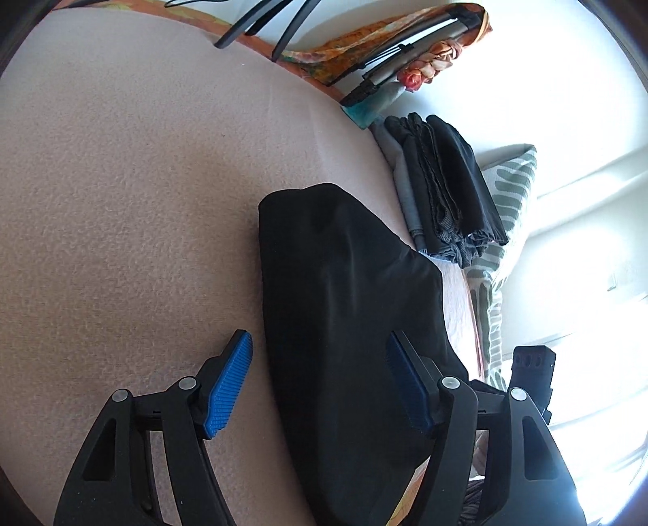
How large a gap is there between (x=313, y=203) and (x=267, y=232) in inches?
1.38

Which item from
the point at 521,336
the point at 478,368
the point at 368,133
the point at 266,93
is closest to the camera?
the point at 266,93

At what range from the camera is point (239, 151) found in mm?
161

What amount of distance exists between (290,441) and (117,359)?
3.87 inches

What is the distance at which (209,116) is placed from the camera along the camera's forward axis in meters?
0.148

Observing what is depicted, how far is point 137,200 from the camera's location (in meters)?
0.099

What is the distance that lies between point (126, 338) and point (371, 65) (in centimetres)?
45.8

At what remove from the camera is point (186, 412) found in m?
0.059

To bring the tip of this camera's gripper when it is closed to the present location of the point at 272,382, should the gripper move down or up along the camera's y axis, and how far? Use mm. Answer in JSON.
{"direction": "down", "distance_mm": 27}

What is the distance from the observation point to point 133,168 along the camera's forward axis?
10.1cm

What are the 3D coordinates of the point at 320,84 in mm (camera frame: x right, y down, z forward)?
(1, -295, 318)

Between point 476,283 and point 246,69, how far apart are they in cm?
74.1

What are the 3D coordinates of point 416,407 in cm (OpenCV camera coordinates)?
(3.4, 4.8, 7.2)

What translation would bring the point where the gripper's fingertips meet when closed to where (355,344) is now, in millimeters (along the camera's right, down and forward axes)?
(24, 15, 29)

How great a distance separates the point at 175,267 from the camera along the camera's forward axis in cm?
10.6

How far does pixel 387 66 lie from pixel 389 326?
36.4cm

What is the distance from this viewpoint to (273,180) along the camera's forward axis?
0.177m

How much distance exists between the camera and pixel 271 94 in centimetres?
21.2

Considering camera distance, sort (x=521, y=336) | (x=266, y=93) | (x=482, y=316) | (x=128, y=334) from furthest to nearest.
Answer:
(x=521, y=336), (x=482, y=316), (x=266, y=93), (x=128, y=334)

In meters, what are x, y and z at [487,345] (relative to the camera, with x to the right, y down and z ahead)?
(0.486, 0.221, 0.575)

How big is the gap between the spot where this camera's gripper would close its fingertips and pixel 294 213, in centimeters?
7.0

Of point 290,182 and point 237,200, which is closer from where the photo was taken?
point 237,200

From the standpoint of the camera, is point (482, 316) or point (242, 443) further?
point (482, 316)

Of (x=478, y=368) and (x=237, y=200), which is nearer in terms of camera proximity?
(x=237, y=200)

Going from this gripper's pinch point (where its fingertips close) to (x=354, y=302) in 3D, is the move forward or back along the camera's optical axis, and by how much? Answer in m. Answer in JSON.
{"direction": "forward", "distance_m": 0.034}

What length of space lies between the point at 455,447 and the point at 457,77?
583 mm

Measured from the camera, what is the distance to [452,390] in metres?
0.067
